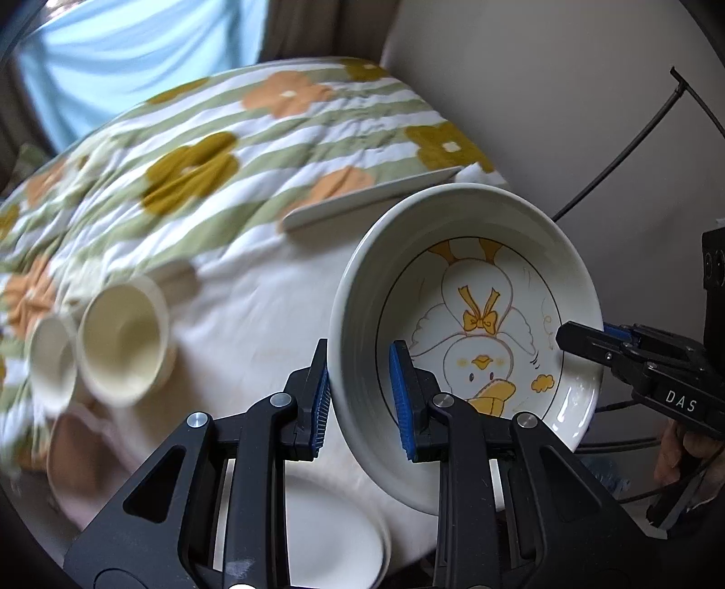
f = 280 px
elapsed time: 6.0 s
Depth difference? the duck drawing at [476, 326] vs. point [374, 407]. I need it in cm. No need to be exact. Answer in a sentence.
Answer: The duck drawing at [476, 326] sits deeper in the scene than point [374, 407], by 3 cm.
If you stretched a string from the floral green-striped quilt at [218, 150] straight to the point at [372, 200], how long would it be in cm? No need to be exact. Reply in plain English.
Answer: Straight-line distance, the floral green-striped quilt at [218, 150] to the point at [372, 200]: 50 cm.
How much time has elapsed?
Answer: The elapsed time is 6.0 s.
Which is closer to the camera if you compare the point at [372, 200] and point [201, 186]? Answer in a sentence.
Answer: In the comparison between the point at [372, 200] and point [201, 186], the closer to the camera is the point at [372, 200].
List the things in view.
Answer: Duck-print dish, cups, white plate, pink dish, flowered cloth, black grippers, cables, hand
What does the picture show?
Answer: A black gripper with blue pads holds a white dish decorated with a cartoon duck, above a white surface with cups and other dishes beside a flowered, striped cloth.
